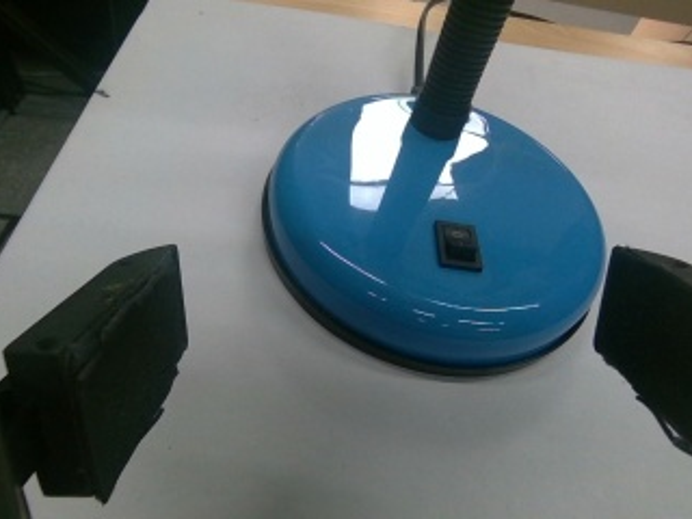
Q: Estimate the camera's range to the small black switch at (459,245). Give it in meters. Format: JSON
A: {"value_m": 0.163}
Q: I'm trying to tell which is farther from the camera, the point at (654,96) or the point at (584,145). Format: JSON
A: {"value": "point at (654,96)"}
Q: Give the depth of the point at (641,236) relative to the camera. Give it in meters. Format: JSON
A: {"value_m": 0.223}
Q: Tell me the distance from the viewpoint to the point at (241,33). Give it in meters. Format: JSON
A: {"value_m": 0.284}
